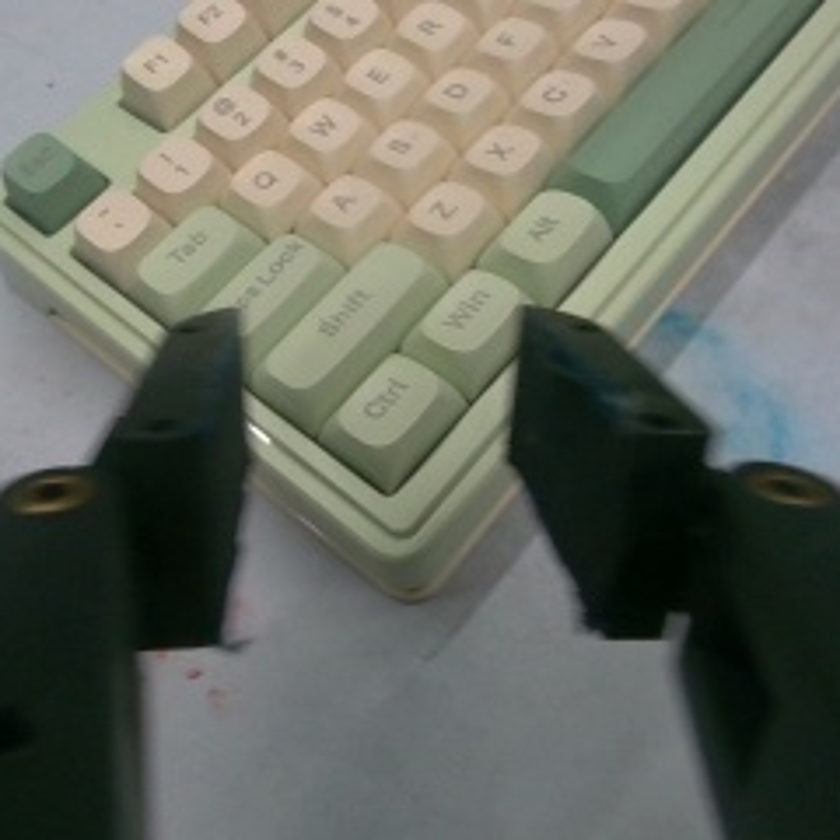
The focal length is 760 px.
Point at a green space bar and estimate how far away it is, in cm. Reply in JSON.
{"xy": [663, 120], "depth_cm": 15.4}
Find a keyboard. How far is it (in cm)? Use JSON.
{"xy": [372, 169], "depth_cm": 16.2}
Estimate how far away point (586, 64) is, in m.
0.164
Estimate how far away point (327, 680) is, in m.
0.143
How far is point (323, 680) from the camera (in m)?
0.143
